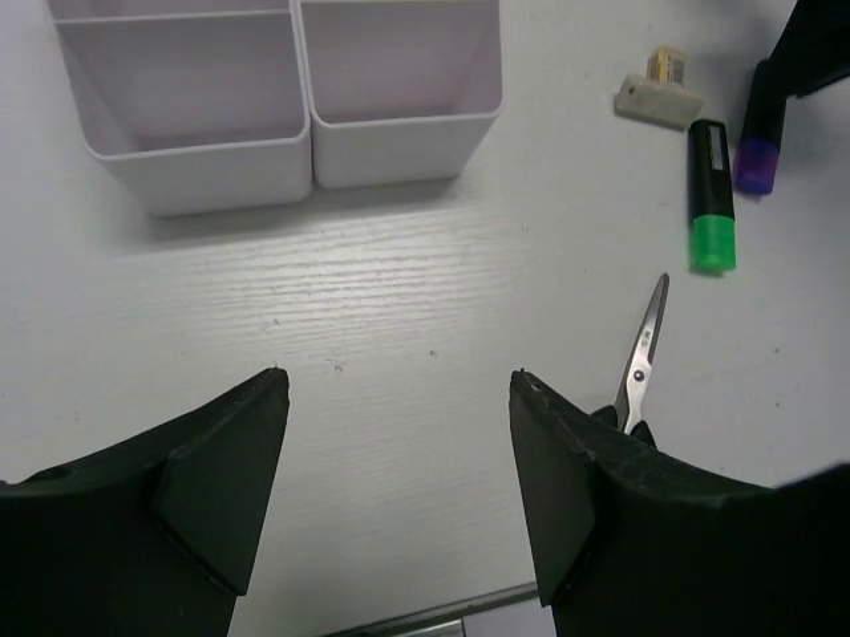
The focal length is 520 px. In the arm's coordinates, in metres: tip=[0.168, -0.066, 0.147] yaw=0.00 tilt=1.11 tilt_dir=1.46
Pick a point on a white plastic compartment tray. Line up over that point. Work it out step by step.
White plastic compartment tray: pixel (190, 92)
Going straight down, the gripper lands at: (352, 406)
Gap right in the picture ≈ -0.088 m
Gap up in the picture ≈ 0.149 m
Picture right, in the arm's axes = (cos(yaw), sin(yaw)) = (cos(0.00), sin(0.00)) = (1.000, 0.000)
Picture up, in the arm's axes = (-sin(yaw), cos(yaw)) = (0.000, 1.000)
Move = gap right * picture right + gap up * picture up = -0.088 * (1.000, 0.000) + 0.149 * (0.000, 1.000) = (-0.088, 0.149) m
New position = tip + move = (0.168, -0.066) + (-0.088, 0.149) = (0.080, 0.083) m
Distance to move = sqrt((-0.088)^2 + 0.149^2) = 0.173 m
Already lined up (within 0.02 m)? 0.173 >= 0.02, so no
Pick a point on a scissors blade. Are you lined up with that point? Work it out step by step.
Scissors blade: pixel (639, 368)
Going straight down, the gripper lands at: (352, 406)
Gap right in the picture ≈ 0.173 m
Gap up in the picture ≈ 0.025 m
Picture right, in the arm's axes = (cos(yaw), sin(yaw)) = (cos(0.00), sin(0.00)) = (1.000, 0.000)
Picture up, in the arm's axes = (-sin(yaw), cos(yaw)) = (0.000, 1.000)
Move = gap right * picture right + gap up * picture up = 0.173 * (1.000, 0.000) + 0.025 * (0.000, 1.000) = (0.173, 0.025) m
New position = tip + move = (0.168, -0.066) + (0.173, 0.025) = (0.341, -0.041) m
Distance to move = sqrt(0.173^2 + 0.025^2) = 0.175 m
Lined up (within 0.02 m)? 0.175 >= 0.02, so no
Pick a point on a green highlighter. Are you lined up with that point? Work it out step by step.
Green highlighter: pixel (712, 209)
Going straight down, the gripper lands at: (352, 406)
Gap right in the picture ≈ 0.224 m
Gap up in the picture ≈ 0.127 m
Picture right, in the arm's axes = (cos(yaw), sin(yaw)) = (cos(0.00), sin(0.00)) = (1.000, 0.000)
Picture up, in the arm's axes = (-sin(yaw), cos(yaw)) = (0.000, 1.000)
Move = gap right * picture right + gap up * picture up = 0.224 * (1.000, 0.000) + 0.127 * (0.000, 1.000) = (0.224, 0.127) m
New position = tip + move = (0.168, -0.066) + (0.224, 0.127) = (0.392, 0.061) m
Distance to move = sqrt(0.224^2 + 0.127^2) = 0.257 m
Lined up (within 0.02 m)? 0.257 >= 0.02, so no
